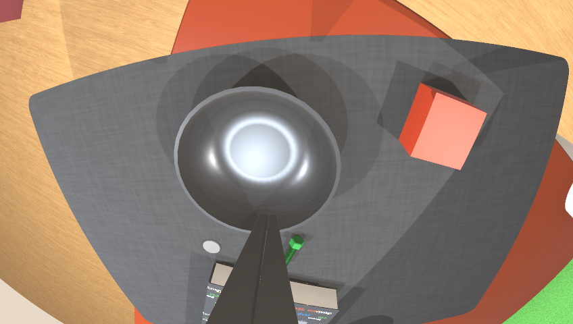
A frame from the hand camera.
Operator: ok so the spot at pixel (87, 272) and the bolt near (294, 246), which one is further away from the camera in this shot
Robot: the spot at pixel (87, 272)
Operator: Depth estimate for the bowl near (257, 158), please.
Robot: 23.4 cm
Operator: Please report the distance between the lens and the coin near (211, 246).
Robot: 29.3 cm
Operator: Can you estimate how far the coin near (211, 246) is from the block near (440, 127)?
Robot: 25.6 cm
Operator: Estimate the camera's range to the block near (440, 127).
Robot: 18.5 cm
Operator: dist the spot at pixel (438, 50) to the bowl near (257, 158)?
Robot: 17.5 cm
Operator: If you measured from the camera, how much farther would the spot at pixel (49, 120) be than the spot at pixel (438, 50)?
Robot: 4.1 cm
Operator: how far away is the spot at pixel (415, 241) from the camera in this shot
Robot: 28.1 cm
